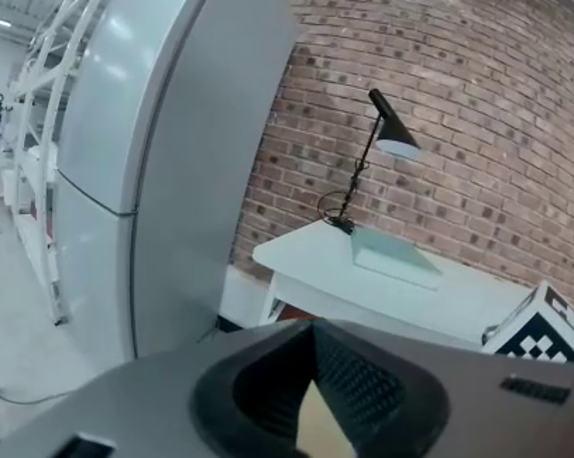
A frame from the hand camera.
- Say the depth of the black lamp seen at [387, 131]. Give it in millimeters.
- Maybe 548 mm.
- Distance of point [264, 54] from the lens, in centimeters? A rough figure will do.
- It's 60 cm away.
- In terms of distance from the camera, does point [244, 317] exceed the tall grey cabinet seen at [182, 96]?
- Yes
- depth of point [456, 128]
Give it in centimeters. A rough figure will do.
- Its depth is about 63 cm.
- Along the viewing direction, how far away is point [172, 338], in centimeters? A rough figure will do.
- Point [172, 338] sits about 74 cm away.
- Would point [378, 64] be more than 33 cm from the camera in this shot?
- Yes
